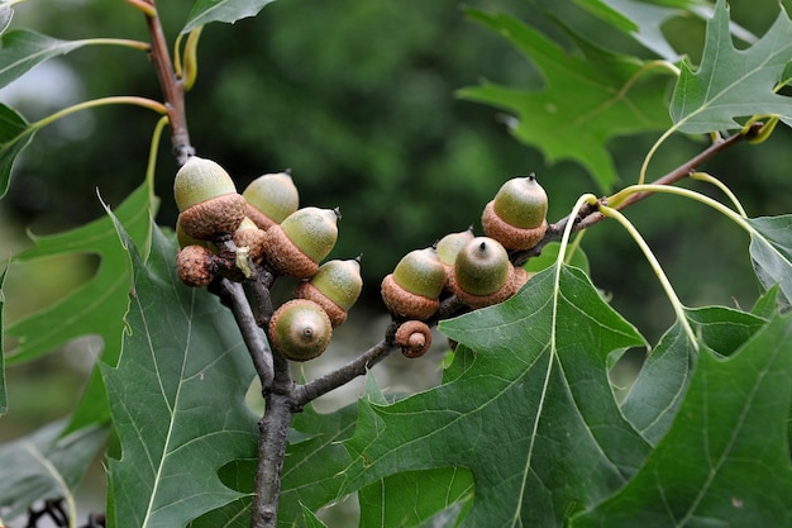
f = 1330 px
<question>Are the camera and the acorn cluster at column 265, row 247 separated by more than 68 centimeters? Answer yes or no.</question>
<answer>No.</answer>
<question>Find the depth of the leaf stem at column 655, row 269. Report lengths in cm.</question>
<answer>29.2</answer>
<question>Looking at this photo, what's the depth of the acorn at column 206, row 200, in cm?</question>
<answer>29.2</answer>
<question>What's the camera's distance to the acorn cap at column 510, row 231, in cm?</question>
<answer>29.5</answer>
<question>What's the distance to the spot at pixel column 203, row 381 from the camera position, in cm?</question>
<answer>31.1</answer>
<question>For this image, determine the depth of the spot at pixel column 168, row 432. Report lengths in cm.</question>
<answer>30.3</answer>
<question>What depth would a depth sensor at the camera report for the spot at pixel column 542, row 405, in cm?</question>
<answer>27.7</answer>
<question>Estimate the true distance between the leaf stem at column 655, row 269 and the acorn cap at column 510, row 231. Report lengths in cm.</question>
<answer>3.3</answer>
